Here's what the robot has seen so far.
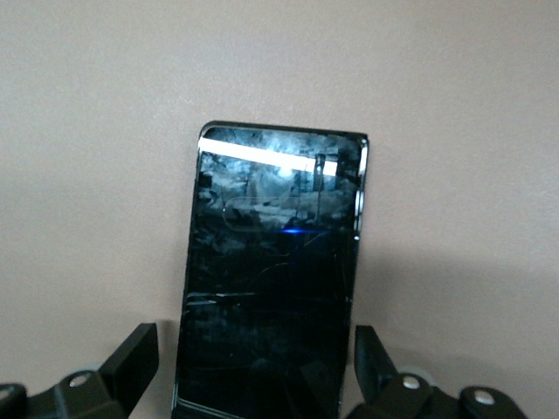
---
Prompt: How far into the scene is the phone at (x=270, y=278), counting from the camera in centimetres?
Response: 14.1cm.

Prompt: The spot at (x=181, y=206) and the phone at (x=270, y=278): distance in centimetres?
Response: 5.4cm.

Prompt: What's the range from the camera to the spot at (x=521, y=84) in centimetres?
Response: 14.6cm.

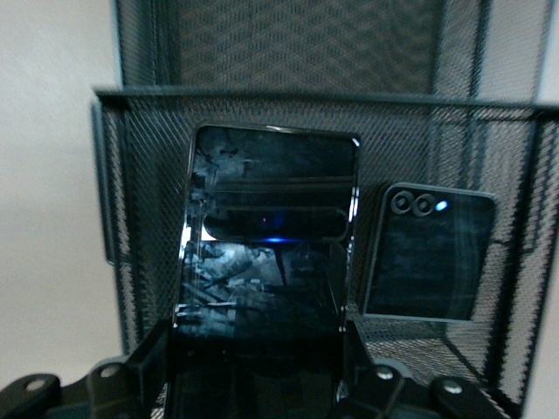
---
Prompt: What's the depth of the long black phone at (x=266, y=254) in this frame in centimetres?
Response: 14.0cm.

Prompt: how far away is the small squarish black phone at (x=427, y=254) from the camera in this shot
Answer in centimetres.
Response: 19.7cm.

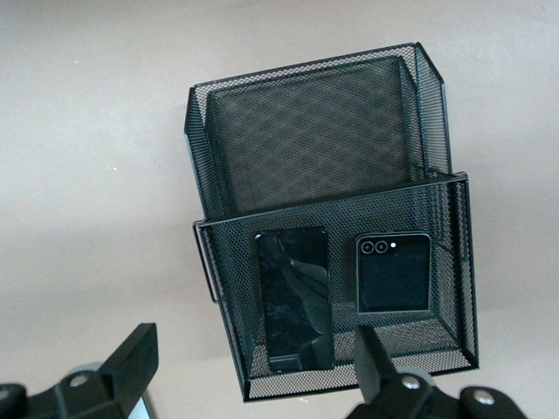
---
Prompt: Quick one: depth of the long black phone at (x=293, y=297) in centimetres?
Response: 33.8cm.

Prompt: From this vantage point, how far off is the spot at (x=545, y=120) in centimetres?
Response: 42.5cm.

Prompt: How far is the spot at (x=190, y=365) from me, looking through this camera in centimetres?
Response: 52.2cm.

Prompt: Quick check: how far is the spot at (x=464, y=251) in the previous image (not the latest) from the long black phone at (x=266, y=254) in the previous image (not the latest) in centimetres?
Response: 12.8cm.

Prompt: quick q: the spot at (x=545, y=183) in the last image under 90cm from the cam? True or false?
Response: True.

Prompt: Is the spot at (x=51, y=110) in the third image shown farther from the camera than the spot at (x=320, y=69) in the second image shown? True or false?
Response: True.

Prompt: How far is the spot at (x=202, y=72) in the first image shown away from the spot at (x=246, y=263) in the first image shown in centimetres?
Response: 8.9cm.

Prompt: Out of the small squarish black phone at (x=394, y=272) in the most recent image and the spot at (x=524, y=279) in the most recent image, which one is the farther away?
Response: The spot at (x=524, y=279) in the most recent image.

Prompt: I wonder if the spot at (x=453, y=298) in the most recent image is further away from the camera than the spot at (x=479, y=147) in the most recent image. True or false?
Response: False.

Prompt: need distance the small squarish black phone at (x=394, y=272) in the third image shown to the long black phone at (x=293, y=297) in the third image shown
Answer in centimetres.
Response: 10.2cm.

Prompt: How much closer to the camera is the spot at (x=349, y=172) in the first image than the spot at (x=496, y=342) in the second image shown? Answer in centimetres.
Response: 9.4cm.

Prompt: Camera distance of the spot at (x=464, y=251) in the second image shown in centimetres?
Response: 19.8cm.

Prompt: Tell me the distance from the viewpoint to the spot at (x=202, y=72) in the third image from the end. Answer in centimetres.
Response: 15.4cm.

